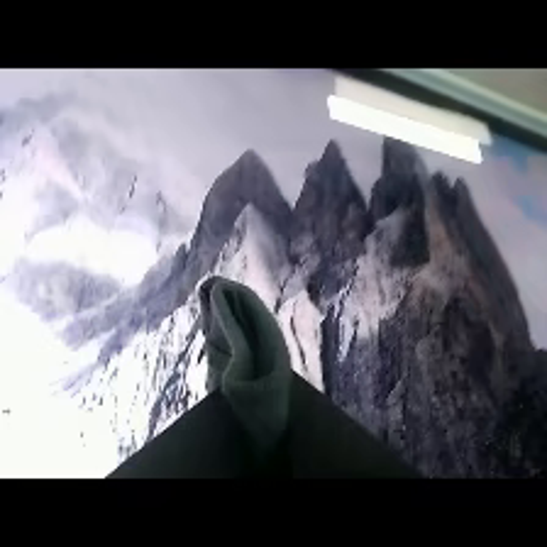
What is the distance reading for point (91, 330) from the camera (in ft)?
2.082

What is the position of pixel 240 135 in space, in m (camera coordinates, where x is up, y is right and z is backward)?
(0.214, -0.023, -0.840)

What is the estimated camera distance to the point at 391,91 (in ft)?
3.295

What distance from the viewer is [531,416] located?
844mm

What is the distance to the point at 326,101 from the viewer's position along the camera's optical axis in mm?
930

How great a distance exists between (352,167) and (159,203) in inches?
12.77

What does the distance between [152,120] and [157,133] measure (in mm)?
20

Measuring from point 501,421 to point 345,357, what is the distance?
0.256 m

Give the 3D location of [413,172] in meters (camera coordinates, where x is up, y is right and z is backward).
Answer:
(0.182, 0.255, -0.949)

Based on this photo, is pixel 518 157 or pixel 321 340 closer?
pixel 321 340

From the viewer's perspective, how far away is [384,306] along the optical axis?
2.675 feet

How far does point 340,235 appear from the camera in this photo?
2.748 ft

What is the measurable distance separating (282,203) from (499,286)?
38.0cm

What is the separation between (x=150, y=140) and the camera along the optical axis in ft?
2.545

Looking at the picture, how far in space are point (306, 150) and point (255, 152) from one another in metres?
0.088

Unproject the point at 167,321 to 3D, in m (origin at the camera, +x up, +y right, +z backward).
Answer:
(-0.042, -0.103, -0.676)

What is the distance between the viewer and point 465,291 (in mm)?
889

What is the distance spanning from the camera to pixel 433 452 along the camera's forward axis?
75.3cm

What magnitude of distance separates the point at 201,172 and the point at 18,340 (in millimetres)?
329

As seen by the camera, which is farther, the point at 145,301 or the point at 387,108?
the point at 387,108
